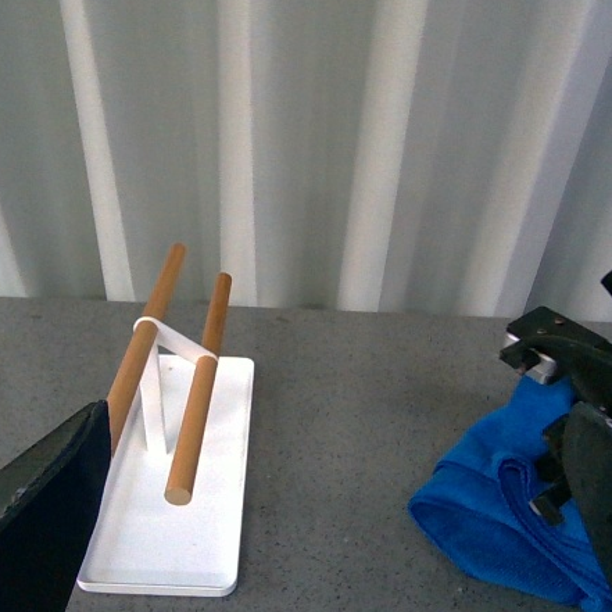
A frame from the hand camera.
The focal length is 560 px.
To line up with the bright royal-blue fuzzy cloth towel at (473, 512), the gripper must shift right.
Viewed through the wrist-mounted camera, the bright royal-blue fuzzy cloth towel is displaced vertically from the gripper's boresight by 0.226 metres down.
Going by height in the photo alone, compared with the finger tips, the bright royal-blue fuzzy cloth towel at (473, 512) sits lower.
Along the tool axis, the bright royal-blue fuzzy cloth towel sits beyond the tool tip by 0.169 metres.
